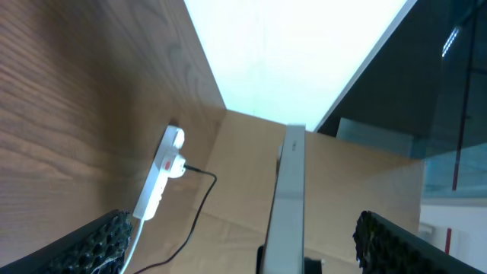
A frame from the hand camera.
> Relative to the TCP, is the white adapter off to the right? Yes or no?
no
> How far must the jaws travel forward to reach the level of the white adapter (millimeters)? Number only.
363
